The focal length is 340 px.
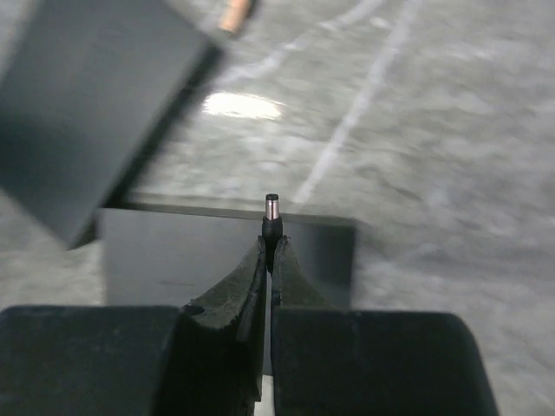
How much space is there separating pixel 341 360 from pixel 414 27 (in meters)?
0.21

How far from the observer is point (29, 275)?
258mm

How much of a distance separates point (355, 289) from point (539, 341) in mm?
115

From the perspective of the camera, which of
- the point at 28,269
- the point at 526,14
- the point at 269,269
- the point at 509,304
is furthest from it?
the point at 28,269

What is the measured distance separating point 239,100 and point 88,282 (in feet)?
0.57

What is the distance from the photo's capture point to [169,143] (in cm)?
22.4

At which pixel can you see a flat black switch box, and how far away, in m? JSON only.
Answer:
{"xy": [173, 256], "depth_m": 0.207}

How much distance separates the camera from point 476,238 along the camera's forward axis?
0.667 feet

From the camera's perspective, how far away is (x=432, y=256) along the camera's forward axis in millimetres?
209

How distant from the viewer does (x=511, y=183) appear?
0.642ft

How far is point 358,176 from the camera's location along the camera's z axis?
0.684 ft

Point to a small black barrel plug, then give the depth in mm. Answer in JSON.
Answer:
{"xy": [271, 212], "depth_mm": 138}

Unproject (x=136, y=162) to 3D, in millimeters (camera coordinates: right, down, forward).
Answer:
(-100, -29, 229)

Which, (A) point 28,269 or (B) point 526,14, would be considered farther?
(A) point 28,269

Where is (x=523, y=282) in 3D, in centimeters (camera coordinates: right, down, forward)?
(14.4, 4.6, 20.3)

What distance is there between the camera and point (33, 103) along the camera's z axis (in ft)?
0.68

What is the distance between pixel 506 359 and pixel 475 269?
0.06 m

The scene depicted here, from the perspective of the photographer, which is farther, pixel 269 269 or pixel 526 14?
pixel 526 14

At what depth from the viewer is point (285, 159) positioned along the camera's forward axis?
0.702ft
